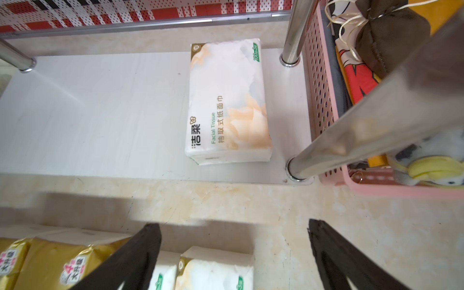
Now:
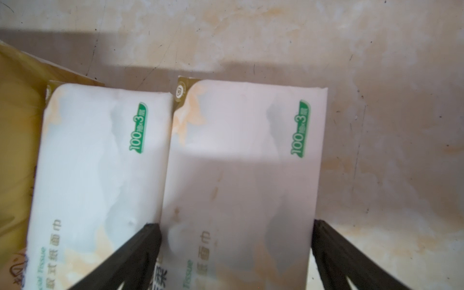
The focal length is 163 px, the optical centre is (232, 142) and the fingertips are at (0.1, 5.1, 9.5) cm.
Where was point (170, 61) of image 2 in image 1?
[175, 218]
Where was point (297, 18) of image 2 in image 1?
[248, 193]
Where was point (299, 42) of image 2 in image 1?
[250, 208]
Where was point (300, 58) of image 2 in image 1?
[251, 218]
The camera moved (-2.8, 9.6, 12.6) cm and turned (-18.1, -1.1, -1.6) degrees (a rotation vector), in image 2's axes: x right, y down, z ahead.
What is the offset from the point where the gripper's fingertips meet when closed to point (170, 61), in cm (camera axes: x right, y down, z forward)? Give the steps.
Match in image 1: (175, 218)
Lens distortion: small, but non-square pixels can throw off triangulation
Estimated depth ≈ 15.4 cm
Right of the camera ≈ -5.9 cm
Down from the camera ≈ -7.2 cm
Offset = (right, down, depth) − fingertips = (-5.9, -7.2, 15.4) − (0.1, 5.1, 9.5) = (-6.0, -12.3, 5.9) cm
Between the fingers? no
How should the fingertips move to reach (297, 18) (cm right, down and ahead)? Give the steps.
Match in image 1: (248, 193)
Lens distortion: small, but non-square pixels can throw off triangulation
Estimated depth ≈ 14.4 cm
Right of the camera ≈ 5.7 cm
Down from the camera ≈ -10.3 cm
Offset = (right, down, depth) − fingertips = (5.7, -10.3, 14.4) − (0.1, 5.1, 9.5) = (5.6, -15.4, 4.9) cm
Between the fingers? no
